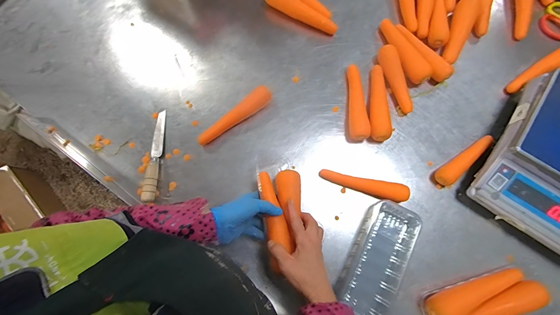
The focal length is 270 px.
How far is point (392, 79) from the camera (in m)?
0.594
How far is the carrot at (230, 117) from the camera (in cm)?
58.5
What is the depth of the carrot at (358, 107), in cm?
60.2
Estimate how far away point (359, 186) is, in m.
0.540
